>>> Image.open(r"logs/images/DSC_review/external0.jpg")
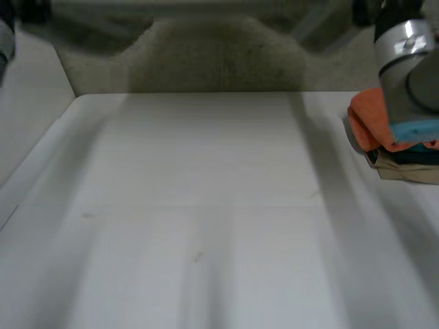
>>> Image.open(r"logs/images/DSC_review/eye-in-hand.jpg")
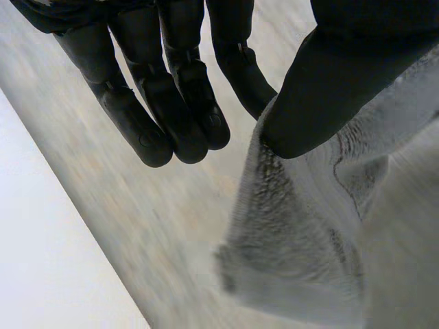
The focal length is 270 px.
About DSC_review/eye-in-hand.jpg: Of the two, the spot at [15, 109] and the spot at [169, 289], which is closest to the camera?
the spot at [169, 289]
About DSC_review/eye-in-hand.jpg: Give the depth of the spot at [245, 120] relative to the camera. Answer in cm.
~54.9 cm
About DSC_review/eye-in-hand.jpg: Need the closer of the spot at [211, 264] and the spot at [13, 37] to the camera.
the spot at [211, 264]
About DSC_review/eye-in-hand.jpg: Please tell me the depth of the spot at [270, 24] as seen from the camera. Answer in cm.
~55.3 cm
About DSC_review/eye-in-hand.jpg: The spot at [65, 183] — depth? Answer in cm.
~54.1 cm
